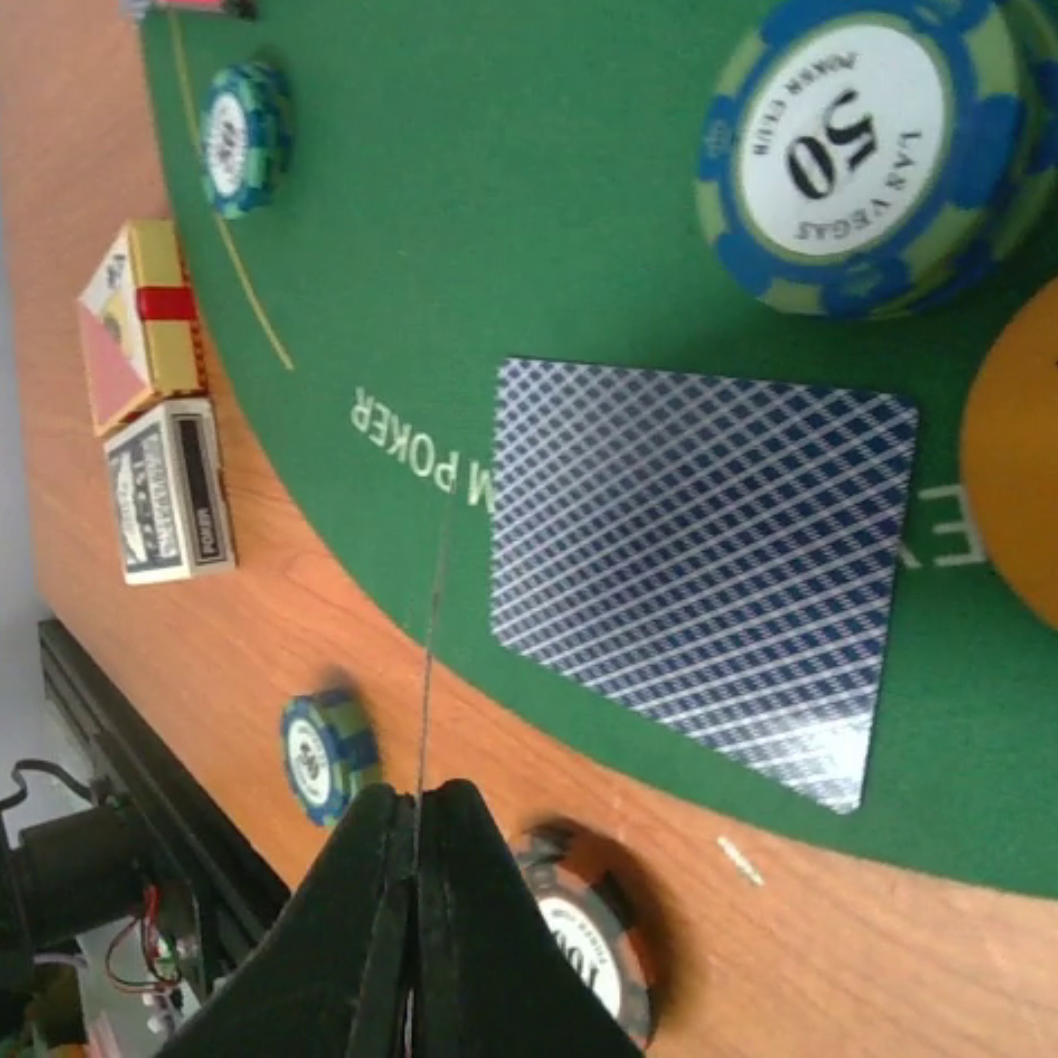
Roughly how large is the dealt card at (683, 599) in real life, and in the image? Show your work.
Actual size ≈ 6.2 cm
Opposite edges: (668, 726), (710, 375)
Apparent size = √((710 − 668)² + (726 − 375)²) = 354 px
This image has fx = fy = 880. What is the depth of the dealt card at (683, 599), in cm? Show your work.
Depth = focal length × actual size / apparent size = 880 × 6.2 / 354 = 15.4 cm
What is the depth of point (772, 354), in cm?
13.0
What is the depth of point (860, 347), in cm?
11.9
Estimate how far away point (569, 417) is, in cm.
16.8
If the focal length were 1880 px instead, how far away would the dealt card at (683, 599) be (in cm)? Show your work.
Depth = focal length × actual size / apparent size = 1880 × 6.2 / 354 = 32.9 cm
